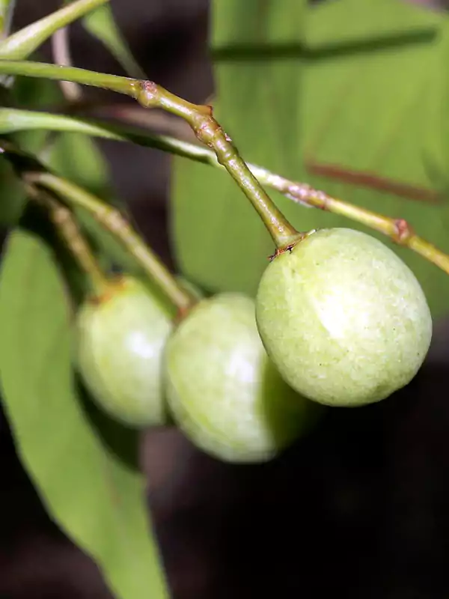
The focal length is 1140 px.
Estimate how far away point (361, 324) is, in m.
0.096
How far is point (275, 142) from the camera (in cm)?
13.9
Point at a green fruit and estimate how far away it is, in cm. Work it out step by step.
Pixel: (343, 318)
Edge pixels: (286, 252), (401, 385)
Size in the image = sqrt((401 - 286)^2 + (385 - 252)^2) = 176 px
Physical size ≈ 1.5 cm
Depth = focal length * physical size / size in the image = 1140 * 1.5 / 176 = 9.7 cm
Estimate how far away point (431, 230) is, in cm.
14.2
